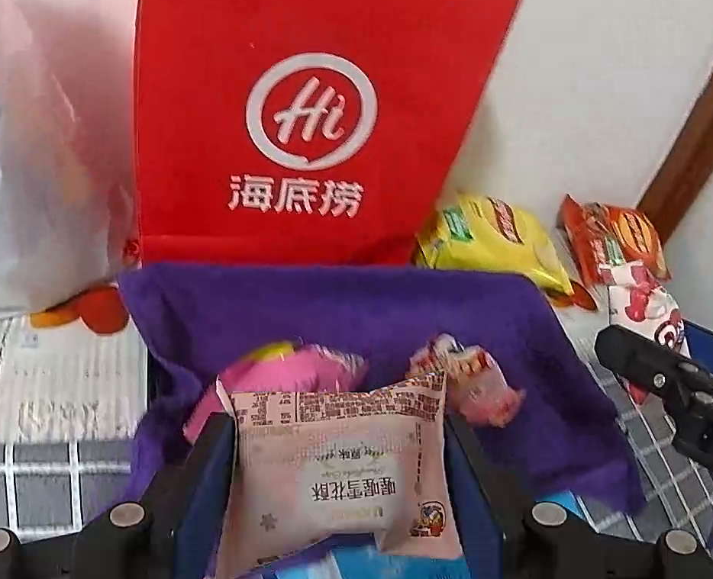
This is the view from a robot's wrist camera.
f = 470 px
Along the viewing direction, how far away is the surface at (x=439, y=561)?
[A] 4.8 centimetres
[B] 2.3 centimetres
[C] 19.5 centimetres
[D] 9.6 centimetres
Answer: C
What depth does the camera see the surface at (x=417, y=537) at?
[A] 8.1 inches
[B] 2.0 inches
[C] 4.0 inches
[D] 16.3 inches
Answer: C
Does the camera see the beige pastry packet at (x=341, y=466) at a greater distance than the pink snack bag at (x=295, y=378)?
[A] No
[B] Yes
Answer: A
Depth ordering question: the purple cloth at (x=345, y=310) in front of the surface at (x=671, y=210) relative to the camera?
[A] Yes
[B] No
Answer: A
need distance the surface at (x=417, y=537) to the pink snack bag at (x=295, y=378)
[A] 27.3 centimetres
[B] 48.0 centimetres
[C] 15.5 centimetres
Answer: C
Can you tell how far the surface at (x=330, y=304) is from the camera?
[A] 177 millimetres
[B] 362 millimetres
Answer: B
